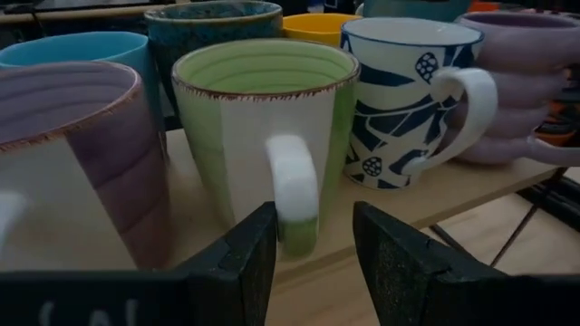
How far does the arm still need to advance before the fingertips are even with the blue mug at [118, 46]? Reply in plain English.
0.140m more.
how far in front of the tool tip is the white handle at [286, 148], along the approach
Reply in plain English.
Around 0.012m to go.
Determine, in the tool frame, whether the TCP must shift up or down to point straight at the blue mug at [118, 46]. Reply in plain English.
Go up.
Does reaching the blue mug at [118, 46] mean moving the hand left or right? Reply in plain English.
Left for the blue mug at [118, 46].
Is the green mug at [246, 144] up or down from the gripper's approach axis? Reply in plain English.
Move up.
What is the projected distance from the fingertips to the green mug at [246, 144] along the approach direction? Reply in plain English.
About 0.019m along the axis.
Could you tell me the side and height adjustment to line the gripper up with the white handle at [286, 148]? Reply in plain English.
That's 0.012m to the left and 0.023m up.
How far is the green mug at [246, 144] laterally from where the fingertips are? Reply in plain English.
Close to 0.028m to the left.
